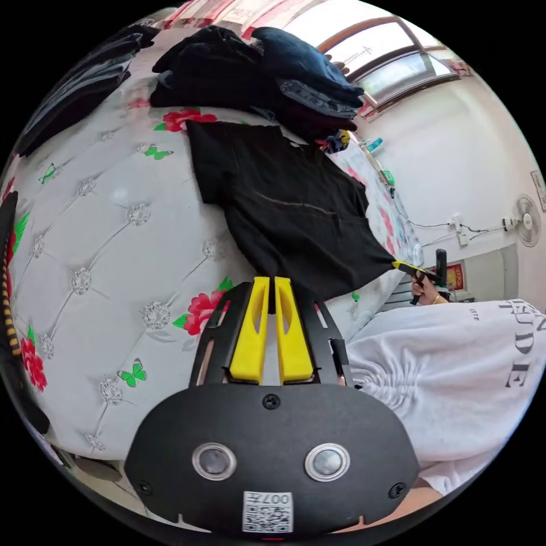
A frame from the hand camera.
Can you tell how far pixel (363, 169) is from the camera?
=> About 0.815 meters.
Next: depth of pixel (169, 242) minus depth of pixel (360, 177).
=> About -0.514 meters.
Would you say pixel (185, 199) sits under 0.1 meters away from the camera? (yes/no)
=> No.
